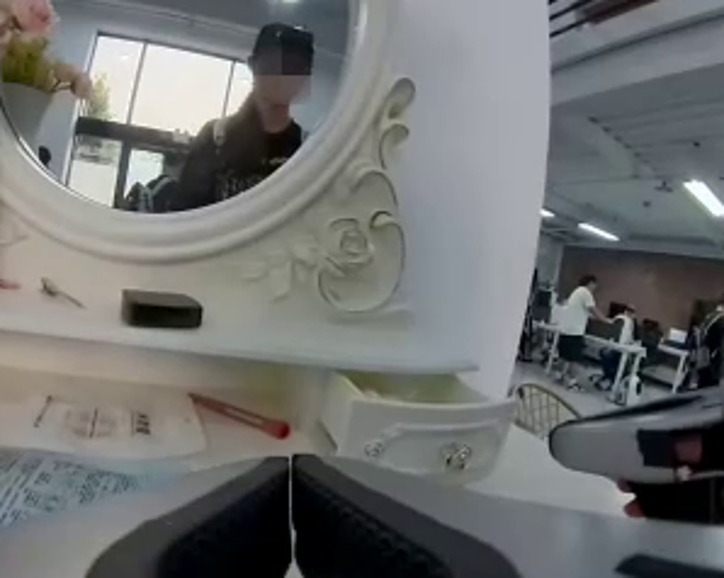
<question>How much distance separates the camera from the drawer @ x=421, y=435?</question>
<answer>272 millimeters, roughly.</answer>
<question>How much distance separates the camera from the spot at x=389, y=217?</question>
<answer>449 millimeters, roughly.</answer>
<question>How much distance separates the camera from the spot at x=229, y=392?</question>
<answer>372 millimeters, roughly.</answer>
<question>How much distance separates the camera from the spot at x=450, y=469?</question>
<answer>285 millimeters, roughly.</answer>
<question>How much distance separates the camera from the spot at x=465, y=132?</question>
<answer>529 millimeters, roughly.</answer>
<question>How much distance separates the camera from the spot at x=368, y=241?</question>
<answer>433 millimeters, roughly.</answer>
